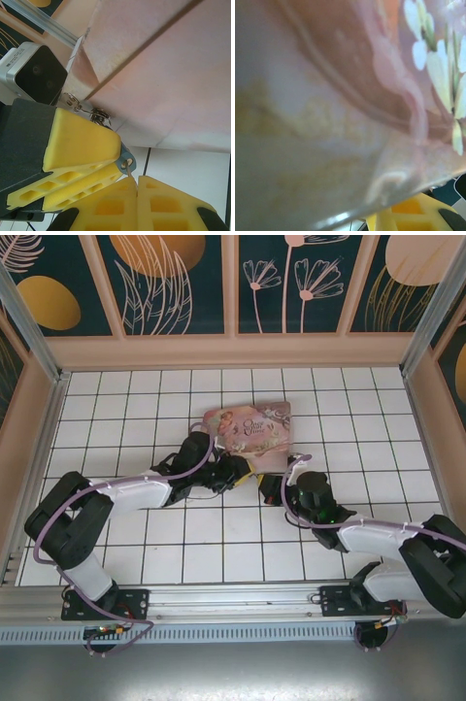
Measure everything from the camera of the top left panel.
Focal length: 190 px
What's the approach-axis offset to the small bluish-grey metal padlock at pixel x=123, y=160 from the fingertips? 2.2 cm
